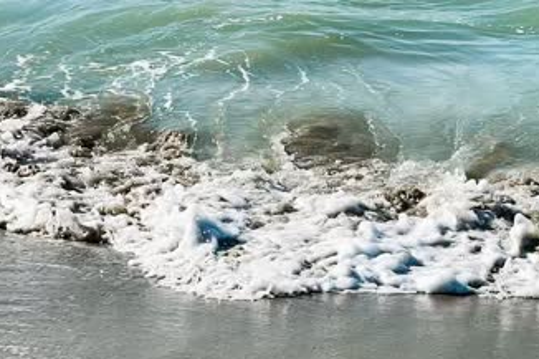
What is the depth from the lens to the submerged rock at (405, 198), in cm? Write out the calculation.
Edge pixels: (385, 200), (425, 194)
Physical size across the view ≈ 37.1 cm
Size in the image = √((425 - 385)² + (200 - 194)²) = 40 px
Focal length ≈ 900 px
Depth = focal length · physical size / size in the image = 900 · 37.1 / 40 = 834.8 cm
